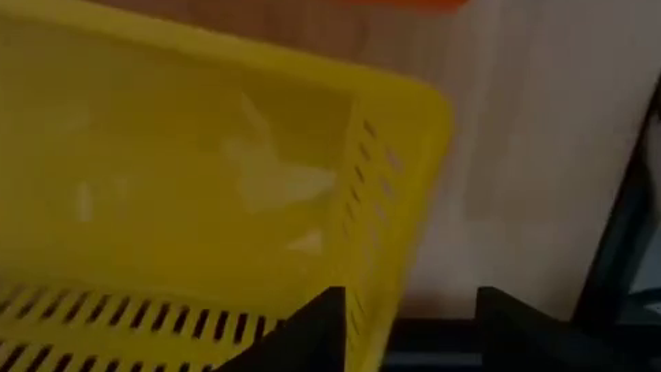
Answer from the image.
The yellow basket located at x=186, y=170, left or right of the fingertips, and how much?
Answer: Best guess: 70 millimeters to the left.
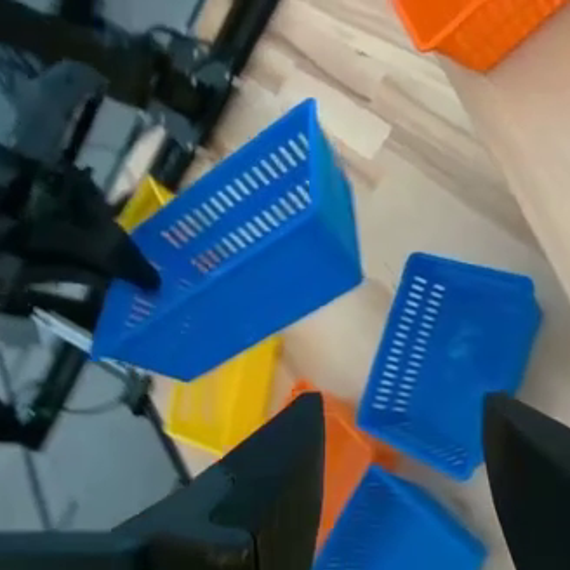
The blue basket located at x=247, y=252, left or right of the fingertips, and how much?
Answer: Best guess: 59 millimeters to the left.
